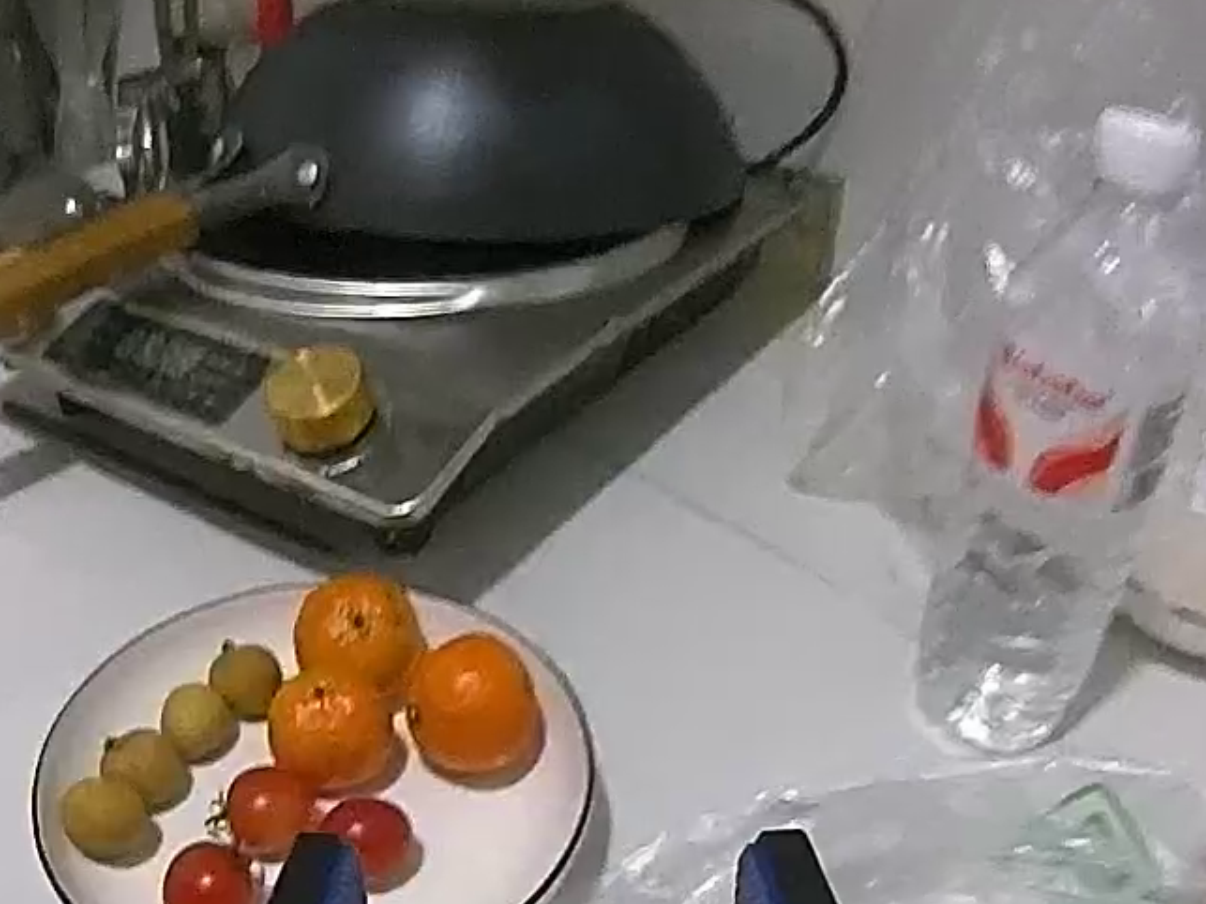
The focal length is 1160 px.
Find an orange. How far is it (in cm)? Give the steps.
Position in the image: (475, 715)
Edge pixels: (458, 638), (486, 776)
Size in pixels = sqrt((486 - 458)**2 + (776 - 638)**2) = 141 px
Physical size ~ 4.5 cm
Distance = focal length * physical size / size in pixels = 1160 * 4.5 / 141 = 37.0 cm
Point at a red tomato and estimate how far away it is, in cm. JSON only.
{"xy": [267, 807], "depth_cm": 33.6}
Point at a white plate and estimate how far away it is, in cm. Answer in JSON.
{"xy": [496, 850], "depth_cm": 35.0}
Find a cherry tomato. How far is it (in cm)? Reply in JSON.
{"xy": [205, 891], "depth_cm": 31.1}
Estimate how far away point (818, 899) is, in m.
0.10
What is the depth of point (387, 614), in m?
0.39
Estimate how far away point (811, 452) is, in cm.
54.1
